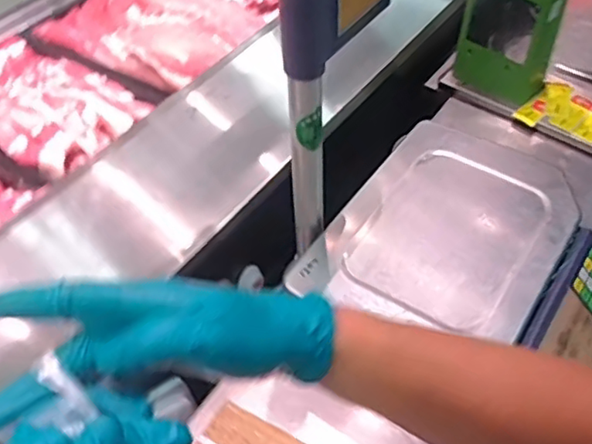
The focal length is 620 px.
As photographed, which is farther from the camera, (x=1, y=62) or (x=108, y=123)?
(x=1, y=62)

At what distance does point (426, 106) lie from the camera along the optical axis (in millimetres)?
1119

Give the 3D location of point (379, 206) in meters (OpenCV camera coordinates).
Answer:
(0.104, -0.019, 0.757)

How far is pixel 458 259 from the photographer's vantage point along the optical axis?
0.698 meters

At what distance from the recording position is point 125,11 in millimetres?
1541

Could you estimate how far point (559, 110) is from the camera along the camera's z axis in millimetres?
1017

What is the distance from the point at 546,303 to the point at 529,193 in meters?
0.149

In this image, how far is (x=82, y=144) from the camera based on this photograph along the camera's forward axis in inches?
47.83

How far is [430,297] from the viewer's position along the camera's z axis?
0.671 metres

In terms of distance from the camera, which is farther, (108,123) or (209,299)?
(108,123)

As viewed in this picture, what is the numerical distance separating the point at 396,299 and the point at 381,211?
0.125 metres

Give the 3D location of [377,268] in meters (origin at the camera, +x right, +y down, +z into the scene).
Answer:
(0.095, 0.053, 0.706)

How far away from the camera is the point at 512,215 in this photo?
0.734 meters

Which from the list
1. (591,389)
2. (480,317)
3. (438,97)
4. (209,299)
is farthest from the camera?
(438,97)

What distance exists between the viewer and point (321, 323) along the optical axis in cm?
36.7

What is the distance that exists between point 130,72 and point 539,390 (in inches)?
48.37

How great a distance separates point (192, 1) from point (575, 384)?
1255 mm

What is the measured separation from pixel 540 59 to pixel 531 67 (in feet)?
0.078

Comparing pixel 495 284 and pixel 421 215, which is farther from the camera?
pixel 421 215

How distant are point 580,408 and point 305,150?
15.26 inches

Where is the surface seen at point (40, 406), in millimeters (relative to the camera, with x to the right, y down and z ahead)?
(-130, 95, 334)

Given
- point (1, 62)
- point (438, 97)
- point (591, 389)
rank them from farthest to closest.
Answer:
point (1, 62) > point (438, 97) > point (591, 389)

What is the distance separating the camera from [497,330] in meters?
0.634
